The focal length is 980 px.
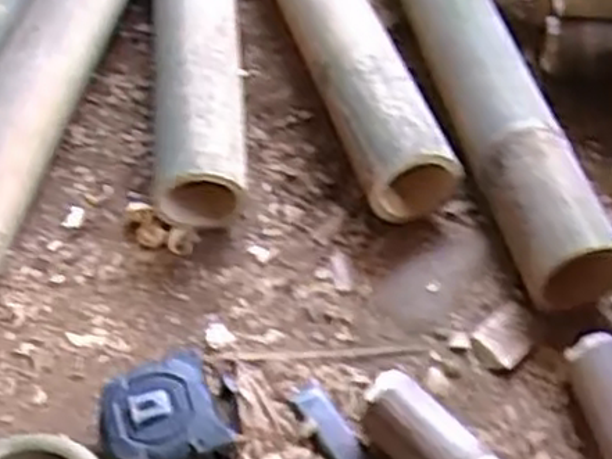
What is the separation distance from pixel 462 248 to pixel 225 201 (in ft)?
0.641

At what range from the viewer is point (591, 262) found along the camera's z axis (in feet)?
2.316

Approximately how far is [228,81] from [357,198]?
0.159m

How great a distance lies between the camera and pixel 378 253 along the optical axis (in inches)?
30.80

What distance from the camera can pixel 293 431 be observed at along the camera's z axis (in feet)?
2.263

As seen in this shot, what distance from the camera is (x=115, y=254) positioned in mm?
812

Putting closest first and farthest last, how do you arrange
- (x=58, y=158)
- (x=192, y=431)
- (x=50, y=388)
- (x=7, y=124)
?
(x=192, y=431) → (x=50, y=388) → (x=7, y=124) → (x=58, y=158)

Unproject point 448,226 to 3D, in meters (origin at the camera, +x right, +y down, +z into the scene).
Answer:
(0.118, -0.002, 0.801)

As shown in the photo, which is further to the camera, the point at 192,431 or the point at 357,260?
the point at 357,260

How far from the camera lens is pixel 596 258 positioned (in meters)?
0.704

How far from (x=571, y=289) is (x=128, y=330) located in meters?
0.336

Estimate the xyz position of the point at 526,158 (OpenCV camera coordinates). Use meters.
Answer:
(0.171, -0.055, 0.746)

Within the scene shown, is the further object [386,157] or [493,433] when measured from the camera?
[386,157]

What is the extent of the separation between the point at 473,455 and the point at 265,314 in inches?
8.38

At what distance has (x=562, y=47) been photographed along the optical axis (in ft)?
2.923

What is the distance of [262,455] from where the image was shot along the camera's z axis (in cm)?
67.7

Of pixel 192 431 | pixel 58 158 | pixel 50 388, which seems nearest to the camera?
pixel 192 431

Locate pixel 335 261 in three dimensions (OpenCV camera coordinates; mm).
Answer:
(24, 25, 786)

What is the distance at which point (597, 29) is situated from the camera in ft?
2.843

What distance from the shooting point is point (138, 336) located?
75.4cm

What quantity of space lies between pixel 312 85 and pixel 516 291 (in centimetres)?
27.4

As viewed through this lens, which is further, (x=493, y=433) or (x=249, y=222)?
(x=249, y=222)

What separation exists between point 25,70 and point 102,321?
24.8 cm
